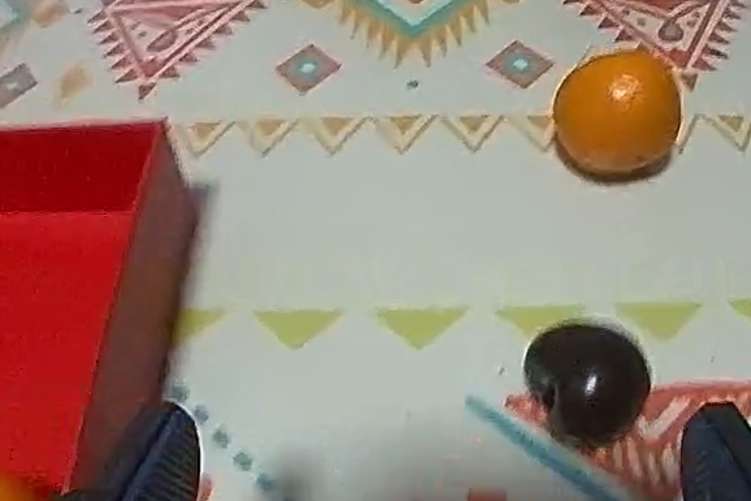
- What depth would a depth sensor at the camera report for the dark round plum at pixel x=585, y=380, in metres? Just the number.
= 0.163
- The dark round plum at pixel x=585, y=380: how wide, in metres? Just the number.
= 0.026
